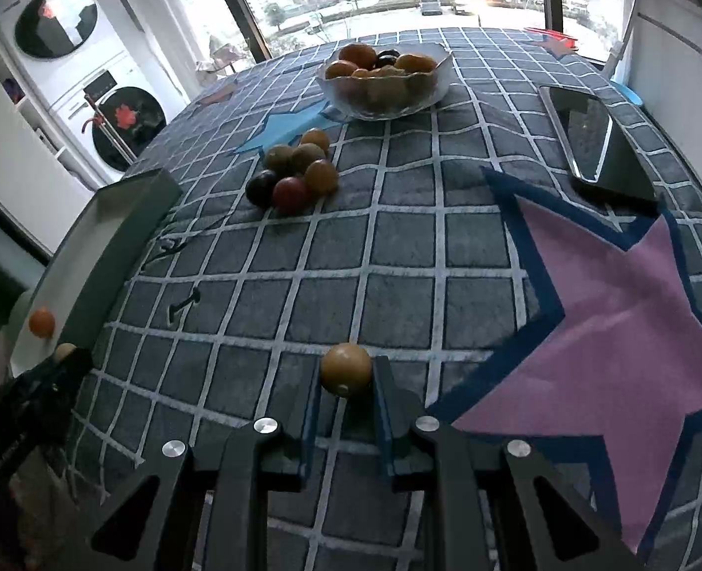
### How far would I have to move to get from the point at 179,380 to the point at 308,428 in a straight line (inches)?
4.7 in

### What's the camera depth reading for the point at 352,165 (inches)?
8.2 in

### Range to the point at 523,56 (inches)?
10.8 in

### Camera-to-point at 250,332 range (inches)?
6.2 in

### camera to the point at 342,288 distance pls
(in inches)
6.1 in

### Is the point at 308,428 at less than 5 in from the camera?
yes

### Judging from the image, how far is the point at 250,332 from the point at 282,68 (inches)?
20.1 in

